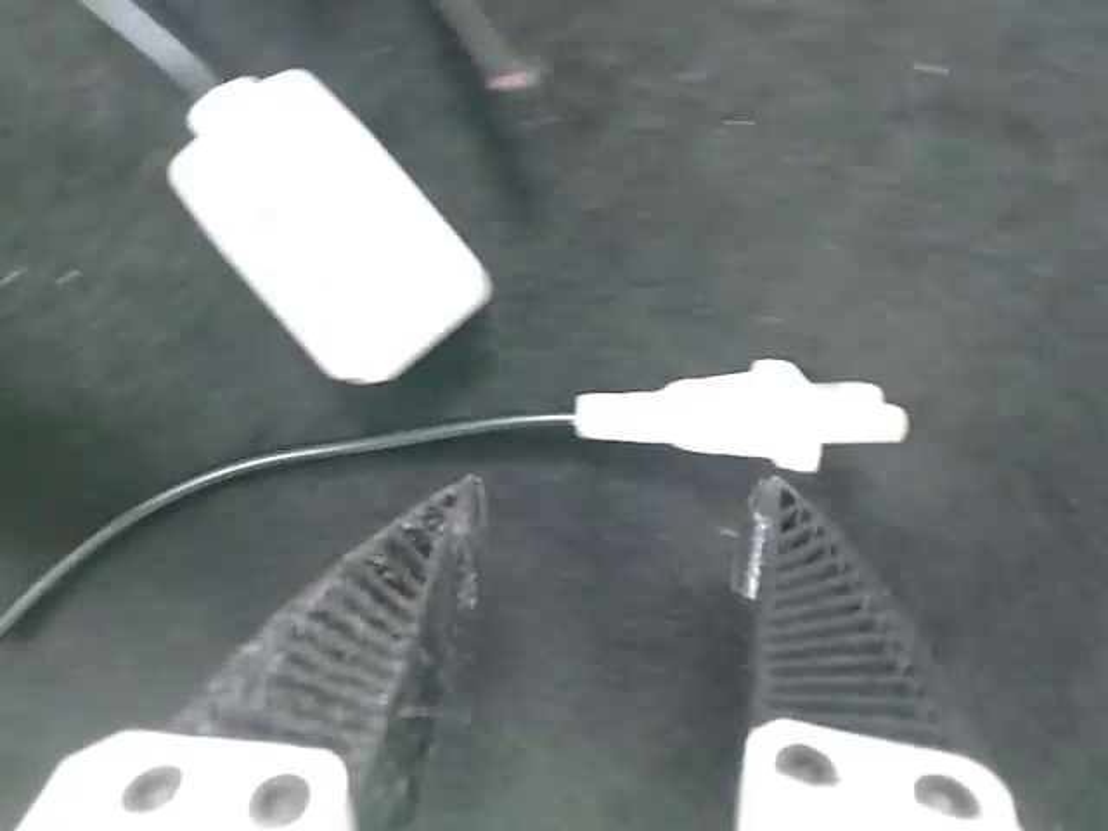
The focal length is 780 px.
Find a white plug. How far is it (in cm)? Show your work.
Location: (738, 416)
Edges: (632, 391), (906, 434)
Apparent size = √((906 - 632)² + (434 - 391)²) = 277 px
True size ≈ 5.2 cm
Distance from the camera = focal length · true size / apparent size = 780 · 5.2 / 277 = 14.6 cm
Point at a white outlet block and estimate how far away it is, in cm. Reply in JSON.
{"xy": [328, 225], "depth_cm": 13.4}
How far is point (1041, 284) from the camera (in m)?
0.152
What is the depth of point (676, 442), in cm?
14.5
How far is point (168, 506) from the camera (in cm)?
15.4
